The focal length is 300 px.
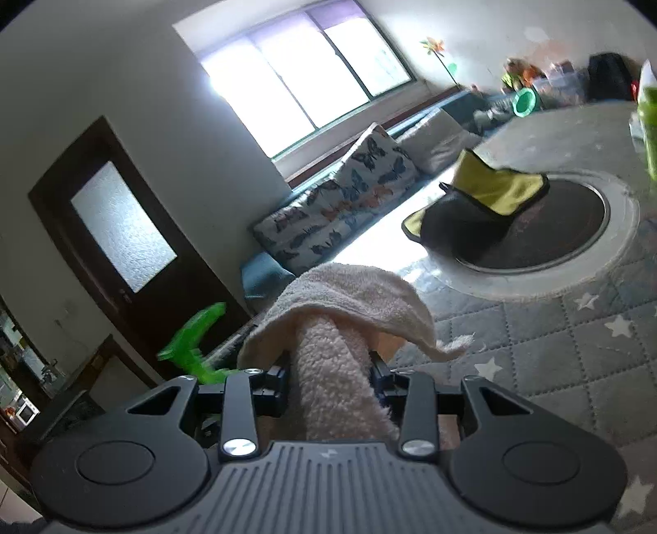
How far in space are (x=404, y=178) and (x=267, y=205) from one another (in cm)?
93.7

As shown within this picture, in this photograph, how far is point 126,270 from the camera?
1.957 metres

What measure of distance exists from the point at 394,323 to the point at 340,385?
0.049 meters

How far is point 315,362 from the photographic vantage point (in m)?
0.104

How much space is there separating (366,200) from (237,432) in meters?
1.902

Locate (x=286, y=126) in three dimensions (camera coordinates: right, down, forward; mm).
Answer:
(-387, -1460, 2558)

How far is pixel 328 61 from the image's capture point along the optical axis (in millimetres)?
2494

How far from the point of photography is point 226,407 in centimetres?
7.0

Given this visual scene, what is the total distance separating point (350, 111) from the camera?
2.663 meters

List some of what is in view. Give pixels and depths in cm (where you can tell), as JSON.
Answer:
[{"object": "fluffy towel", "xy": [349, 304]}, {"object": "folded microfibre cloth", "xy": [489, 197], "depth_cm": 42.4}]

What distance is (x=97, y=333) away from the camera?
1.755 meters

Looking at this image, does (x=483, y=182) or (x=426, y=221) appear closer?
(x=426, y=221)

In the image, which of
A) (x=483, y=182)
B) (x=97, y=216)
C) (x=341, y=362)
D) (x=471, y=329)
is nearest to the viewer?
(x=341, y=362)

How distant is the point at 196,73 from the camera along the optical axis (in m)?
1.597

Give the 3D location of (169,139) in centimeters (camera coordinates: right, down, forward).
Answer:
(-105.5, -95.3, 166.0)

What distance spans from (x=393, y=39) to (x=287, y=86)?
4.406 ft

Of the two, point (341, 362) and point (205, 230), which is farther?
point (205, 230)

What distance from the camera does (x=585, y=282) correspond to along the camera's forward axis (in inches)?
7.77
